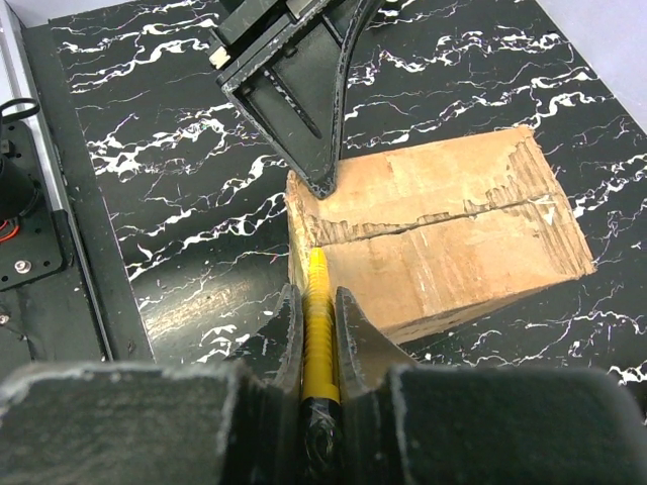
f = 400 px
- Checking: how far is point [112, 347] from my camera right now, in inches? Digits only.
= 15.9
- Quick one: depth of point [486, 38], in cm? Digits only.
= 59.1
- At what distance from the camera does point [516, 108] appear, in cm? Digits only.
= 54.9
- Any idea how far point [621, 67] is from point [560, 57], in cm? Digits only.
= 8.1
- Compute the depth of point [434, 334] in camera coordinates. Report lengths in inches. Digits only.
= 16.8
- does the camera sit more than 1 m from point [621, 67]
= Nope.
